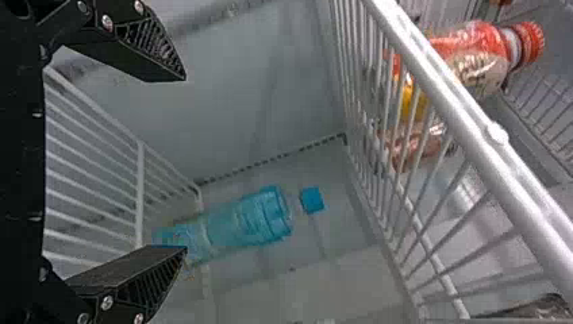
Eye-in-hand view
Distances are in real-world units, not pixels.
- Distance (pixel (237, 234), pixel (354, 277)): 0.200 m
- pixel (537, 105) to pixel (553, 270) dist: 0.469 m
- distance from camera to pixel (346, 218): 0.483 m
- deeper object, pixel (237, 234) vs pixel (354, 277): pixel (354, 277)
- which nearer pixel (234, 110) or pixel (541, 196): pixel (541, 196)
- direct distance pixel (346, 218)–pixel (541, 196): 0.389 m
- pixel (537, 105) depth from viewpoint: 0.443 m
